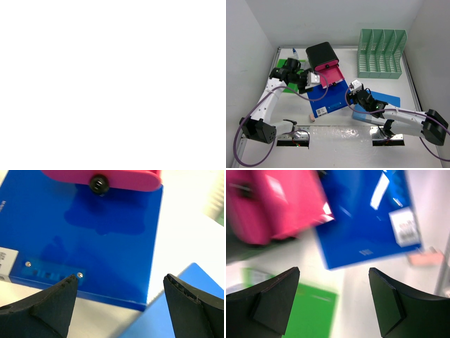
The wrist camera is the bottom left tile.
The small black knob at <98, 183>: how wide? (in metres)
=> Roughly 0.026 metres.
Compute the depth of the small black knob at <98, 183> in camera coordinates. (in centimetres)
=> Roughly 21.8 centimetres.
